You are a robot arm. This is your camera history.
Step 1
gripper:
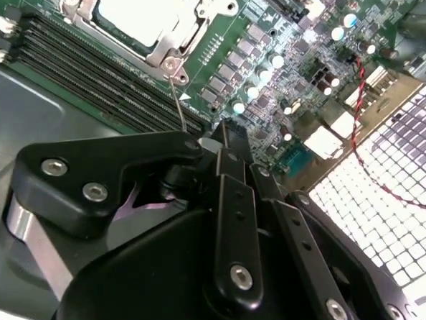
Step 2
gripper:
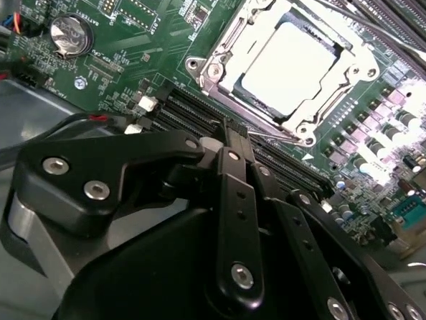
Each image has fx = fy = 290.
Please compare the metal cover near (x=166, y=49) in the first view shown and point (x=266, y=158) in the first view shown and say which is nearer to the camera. the metal cover near (x=166, y=49) in the first view shown
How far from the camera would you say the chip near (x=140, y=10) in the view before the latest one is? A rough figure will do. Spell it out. one hundred sixty-nine millimetres
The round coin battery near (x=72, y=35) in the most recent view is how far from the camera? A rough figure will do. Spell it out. one hundred fifty-three millimetres
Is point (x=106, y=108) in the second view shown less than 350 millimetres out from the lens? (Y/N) Y
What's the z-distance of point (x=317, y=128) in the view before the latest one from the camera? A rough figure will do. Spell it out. one hundred ninety-four millimetres
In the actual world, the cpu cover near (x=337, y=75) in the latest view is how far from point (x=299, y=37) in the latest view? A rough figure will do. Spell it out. thirty-three millimetres
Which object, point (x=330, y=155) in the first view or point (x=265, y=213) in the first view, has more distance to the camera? point (x=330, y=155) in the first view
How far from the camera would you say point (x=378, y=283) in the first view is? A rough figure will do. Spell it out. eighty-six millimetres
